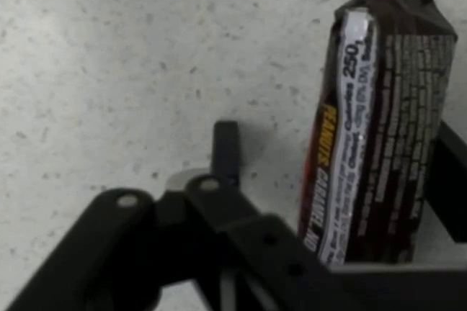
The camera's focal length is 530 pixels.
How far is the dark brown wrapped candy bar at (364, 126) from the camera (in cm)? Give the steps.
True size ≈ 3.3 cm
Endpoints: (315, 117), (434, 140)
Size in the image = √((434 - 315)² + (140 - 117)²) = 121 px
Distance = focal length × true size / size in the image = 530 × 3.3 / 121 = 14.5 cm
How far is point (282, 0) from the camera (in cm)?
15.4
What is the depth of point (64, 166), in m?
0.167
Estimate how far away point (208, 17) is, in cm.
15.4
